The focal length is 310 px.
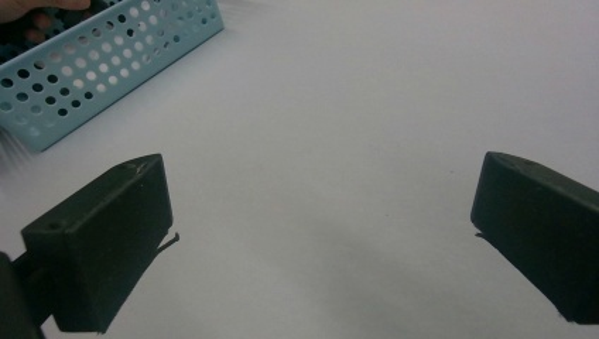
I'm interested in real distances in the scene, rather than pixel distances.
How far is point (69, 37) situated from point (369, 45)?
0.959 ft

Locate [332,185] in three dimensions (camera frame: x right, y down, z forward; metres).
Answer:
(0.023, 0.011, 0.211)

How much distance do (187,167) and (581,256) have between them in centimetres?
24.5

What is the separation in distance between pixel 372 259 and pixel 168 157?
0.191 m

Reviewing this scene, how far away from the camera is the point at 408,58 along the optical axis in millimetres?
289

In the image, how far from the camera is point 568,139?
0.195 meters

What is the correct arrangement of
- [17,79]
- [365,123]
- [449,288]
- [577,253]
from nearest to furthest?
[577,253], [449,288], [365,123], [17,79]

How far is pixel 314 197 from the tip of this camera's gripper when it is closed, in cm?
9.7

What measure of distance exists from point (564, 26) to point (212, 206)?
13.27 inches

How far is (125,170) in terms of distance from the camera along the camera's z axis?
0.076 m

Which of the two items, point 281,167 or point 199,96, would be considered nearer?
point 281,167

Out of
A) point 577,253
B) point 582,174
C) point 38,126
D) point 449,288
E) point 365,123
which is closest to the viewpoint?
point 577,253

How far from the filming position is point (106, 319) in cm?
6.1

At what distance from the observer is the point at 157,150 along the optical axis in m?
0.277

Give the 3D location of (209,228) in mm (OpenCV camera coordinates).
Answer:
(-61, 40, 210)

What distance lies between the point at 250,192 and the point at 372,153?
92 millimetres

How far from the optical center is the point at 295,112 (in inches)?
10.67

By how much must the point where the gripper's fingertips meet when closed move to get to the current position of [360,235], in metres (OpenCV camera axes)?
(0.028, 0.033, 0.071)

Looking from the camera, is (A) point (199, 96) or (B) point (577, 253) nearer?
(B) point (577, 253)

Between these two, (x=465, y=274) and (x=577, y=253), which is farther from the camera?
(x=465, y=274)

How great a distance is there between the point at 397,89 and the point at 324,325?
0.196m

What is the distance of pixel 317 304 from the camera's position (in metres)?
0.163

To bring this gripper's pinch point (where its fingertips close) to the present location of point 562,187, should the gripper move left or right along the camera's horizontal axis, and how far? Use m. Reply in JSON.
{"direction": "right", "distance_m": 0.049}

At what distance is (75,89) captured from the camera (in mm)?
310

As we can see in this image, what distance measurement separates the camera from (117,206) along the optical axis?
0.214 ft

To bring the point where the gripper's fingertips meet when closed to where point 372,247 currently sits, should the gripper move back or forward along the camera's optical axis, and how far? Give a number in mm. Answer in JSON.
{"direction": "forward", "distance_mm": 64}

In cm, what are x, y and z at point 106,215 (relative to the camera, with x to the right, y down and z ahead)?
(-3.9, 0.9, 6.2)
